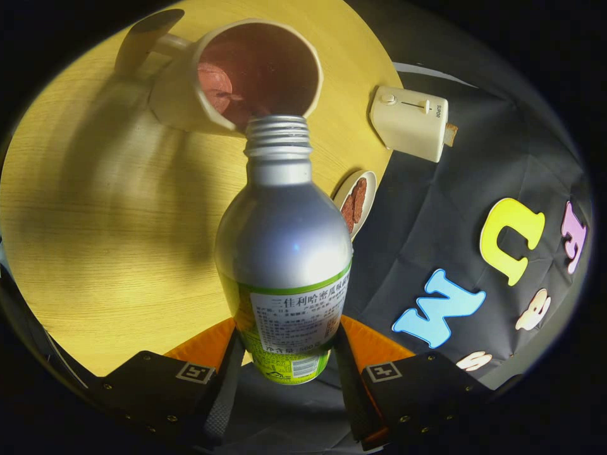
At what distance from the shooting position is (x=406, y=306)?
0.657m

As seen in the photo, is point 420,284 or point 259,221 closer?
point 259,221

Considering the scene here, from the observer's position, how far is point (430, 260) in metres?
0.625

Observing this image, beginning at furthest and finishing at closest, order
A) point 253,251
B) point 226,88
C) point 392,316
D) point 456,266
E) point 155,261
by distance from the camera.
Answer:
point 392,316 → point 456,266 → point 155,261 → point 226,88 → point 253,251

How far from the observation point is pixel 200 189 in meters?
0.213

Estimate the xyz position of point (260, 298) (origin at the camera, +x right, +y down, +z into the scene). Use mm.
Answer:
(-17, 32, 76)

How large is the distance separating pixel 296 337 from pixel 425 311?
0.770 metres

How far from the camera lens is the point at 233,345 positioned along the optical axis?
0.093m

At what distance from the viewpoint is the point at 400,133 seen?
35.4 cm

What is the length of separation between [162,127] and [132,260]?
174 mm

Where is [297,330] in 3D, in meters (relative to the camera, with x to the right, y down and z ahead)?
(-0.002, 0.054, 0.085)

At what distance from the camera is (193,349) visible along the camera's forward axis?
80 mm

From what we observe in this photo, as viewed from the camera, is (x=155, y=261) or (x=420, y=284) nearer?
(x=155, y=261)

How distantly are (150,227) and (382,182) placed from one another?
28.23 inches

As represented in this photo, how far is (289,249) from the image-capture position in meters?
0.071

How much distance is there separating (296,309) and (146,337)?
346mm

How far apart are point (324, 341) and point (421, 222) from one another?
0.680m

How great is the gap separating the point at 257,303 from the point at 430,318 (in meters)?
0.820

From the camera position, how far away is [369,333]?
4.13 inches

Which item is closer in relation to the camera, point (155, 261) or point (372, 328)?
point (155, 261)

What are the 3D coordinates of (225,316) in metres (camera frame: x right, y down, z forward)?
(-0.152, 0.200, 0.351)

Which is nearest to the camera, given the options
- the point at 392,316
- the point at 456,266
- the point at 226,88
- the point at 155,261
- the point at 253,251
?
the point at 253,251

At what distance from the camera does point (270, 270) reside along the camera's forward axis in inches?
2.79
